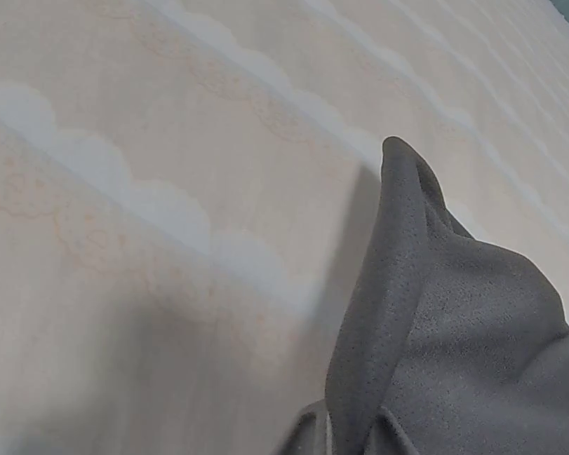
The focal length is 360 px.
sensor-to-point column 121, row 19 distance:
0.125 m.
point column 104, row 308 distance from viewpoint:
0.092 m.
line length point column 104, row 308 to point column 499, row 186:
0.220 m.
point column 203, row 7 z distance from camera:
0.145 m.
